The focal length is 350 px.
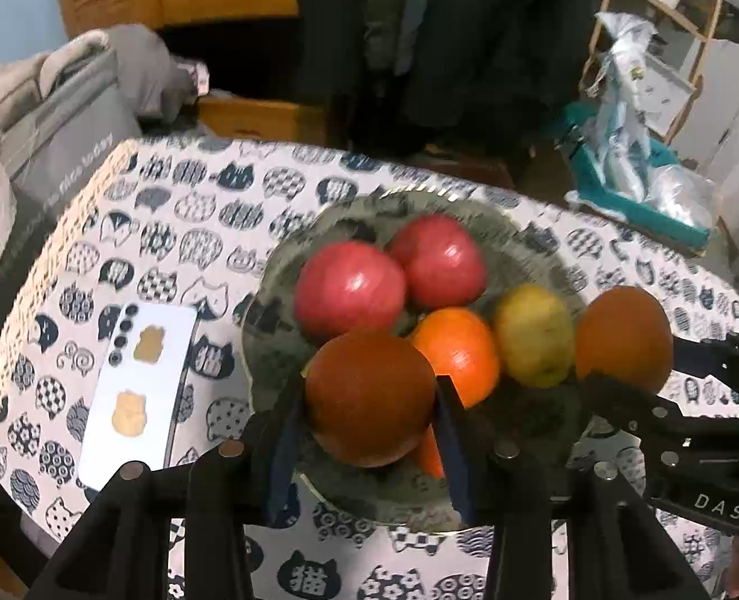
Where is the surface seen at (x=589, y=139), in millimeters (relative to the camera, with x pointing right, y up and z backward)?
(398, 286, -482)

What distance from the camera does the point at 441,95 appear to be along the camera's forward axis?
436 mm

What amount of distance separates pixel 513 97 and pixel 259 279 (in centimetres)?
52.0

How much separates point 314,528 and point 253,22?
0.84 meters

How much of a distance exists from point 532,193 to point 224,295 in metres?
0.59

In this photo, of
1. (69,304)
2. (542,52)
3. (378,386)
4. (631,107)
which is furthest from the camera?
(542,52)

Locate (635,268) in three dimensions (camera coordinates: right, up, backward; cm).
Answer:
(29.5, 3.3, -30.0)

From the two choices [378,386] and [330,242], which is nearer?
[378,386]

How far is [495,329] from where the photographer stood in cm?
22.0

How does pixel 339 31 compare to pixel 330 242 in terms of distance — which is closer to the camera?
pixel 330 242

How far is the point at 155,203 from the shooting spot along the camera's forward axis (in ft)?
0.94

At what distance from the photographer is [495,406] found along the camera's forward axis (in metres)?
0.23

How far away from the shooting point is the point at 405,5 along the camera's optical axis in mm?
348

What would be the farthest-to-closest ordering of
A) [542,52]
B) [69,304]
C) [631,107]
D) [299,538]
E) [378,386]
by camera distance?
[542,52] → [631,107] → [69,304] → [299,538] → [378,386]

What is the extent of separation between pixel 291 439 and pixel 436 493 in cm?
16.5

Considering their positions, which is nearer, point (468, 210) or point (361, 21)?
point (468, 210)

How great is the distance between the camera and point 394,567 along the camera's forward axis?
17.1cm

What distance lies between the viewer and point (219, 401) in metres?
0.23

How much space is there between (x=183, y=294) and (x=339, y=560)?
234 mm

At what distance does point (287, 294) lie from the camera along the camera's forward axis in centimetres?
24.8

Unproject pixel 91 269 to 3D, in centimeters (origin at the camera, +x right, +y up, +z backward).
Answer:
(-26.2, 2.8, -24.8)

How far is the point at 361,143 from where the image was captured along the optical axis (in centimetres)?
74.8

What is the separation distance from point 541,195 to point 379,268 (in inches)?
19.99
